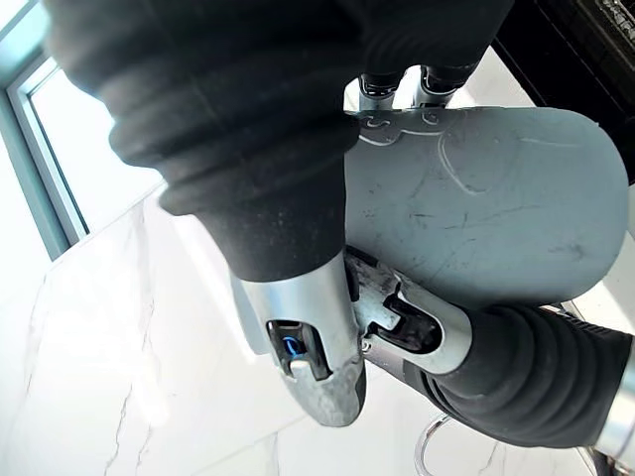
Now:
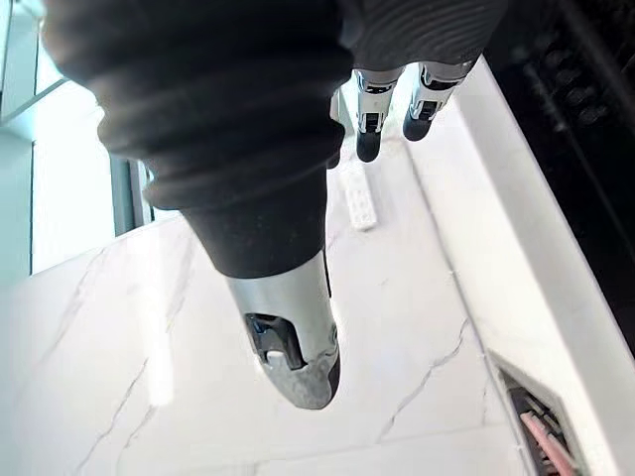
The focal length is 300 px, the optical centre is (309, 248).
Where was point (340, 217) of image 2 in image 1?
hidden
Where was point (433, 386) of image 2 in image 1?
hidden
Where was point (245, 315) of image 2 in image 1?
on the gripper
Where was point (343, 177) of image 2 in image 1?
hidden
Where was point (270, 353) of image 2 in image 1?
on the gripper
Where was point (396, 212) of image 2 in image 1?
hidden
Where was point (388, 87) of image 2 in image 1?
on the gripper
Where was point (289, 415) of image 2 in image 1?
hidden
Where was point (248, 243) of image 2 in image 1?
on the gripper
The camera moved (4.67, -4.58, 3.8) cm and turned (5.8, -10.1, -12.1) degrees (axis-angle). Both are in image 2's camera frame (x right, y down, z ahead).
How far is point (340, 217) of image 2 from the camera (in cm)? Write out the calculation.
In image 1: hidden, so can't triangulate
Depth by eye ~ 85.0 cm
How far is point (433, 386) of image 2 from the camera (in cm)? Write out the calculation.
In image 1: hidden, so can't triangulate
Depth by eye ~ 67.4 cm
